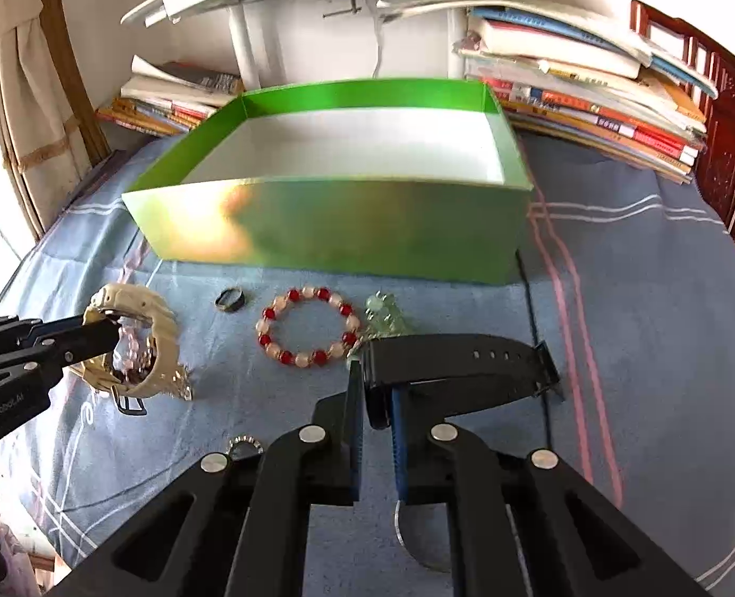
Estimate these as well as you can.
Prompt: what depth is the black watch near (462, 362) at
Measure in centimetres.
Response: About 10.6 centimetres

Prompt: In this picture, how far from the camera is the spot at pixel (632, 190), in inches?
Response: About 8.7 inches

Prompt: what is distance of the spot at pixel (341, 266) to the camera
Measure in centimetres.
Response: About 20.1 centimetres

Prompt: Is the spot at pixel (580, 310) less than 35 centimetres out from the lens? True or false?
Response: True

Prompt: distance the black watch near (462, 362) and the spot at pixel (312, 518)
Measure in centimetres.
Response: About 9.7 centimetres

